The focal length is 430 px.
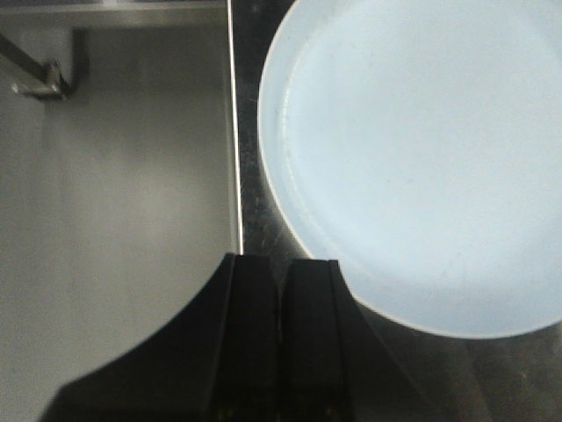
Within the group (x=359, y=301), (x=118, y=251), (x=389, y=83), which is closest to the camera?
(x=359, y=301)

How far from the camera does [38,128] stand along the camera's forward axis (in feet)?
3.345

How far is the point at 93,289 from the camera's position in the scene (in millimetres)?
977

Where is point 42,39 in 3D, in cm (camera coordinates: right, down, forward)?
(-54.4, -36.5, 104.1)

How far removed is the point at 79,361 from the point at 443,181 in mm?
977

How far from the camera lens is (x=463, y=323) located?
186 mm

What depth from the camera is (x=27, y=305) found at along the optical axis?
96.2cm

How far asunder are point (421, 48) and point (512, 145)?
64mm

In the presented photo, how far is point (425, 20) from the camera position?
217mm

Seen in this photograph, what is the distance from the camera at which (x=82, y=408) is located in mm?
55

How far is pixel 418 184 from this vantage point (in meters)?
0.204

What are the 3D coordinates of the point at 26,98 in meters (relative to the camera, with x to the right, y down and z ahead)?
(-0.569, -0.218, 1.020)

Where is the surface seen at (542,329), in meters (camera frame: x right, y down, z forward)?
(0.123, 0.062, 0.198)

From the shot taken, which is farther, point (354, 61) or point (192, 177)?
point (192, 177)

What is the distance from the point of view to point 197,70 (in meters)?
1.039

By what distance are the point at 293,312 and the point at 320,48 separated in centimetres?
15.8

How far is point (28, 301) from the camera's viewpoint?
0.964 m

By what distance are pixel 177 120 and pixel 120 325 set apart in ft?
1.576

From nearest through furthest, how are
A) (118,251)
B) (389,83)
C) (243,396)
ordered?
1. (243,396)
2. (389,83)
3. (118,251)

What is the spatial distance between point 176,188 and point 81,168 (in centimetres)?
22.4

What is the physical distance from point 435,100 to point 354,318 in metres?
0.156

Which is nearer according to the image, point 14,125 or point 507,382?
point 507,382

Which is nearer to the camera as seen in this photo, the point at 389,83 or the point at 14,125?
the point at 389,83
